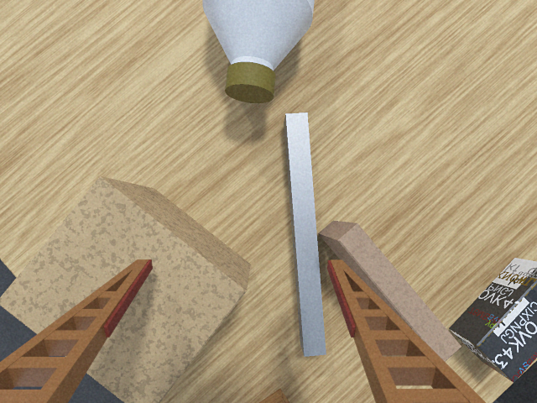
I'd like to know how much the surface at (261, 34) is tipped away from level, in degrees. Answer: 35
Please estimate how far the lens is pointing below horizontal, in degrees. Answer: 87
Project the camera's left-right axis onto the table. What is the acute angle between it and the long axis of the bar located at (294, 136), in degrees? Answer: 86
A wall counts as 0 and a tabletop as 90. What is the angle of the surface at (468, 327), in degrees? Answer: 0
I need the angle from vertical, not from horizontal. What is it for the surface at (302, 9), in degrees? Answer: 27
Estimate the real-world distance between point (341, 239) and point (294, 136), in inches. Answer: 3.1
